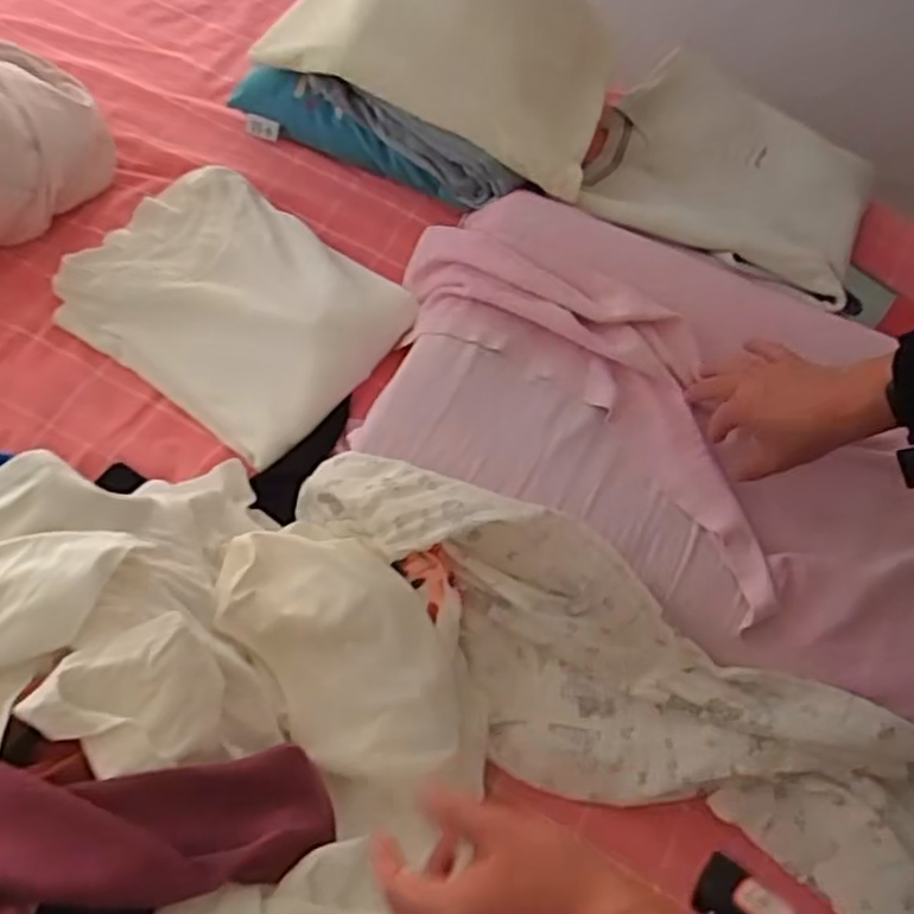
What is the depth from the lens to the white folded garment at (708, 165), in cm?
92.2
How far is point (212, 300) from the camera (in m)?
0.818
